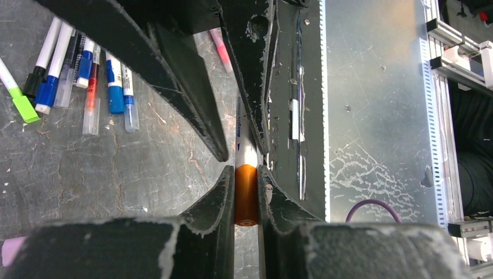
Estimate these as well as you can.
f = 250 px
Prompt: How far in front of the end effector tip, along its axis, is the green-ended pen?
A: 0.194 m
B: 0.108 m
C: 0.348 m
Response: B

Prompt: To center the gripper on the green-ended pen, go left or right?
A: left
B: right
Response: A

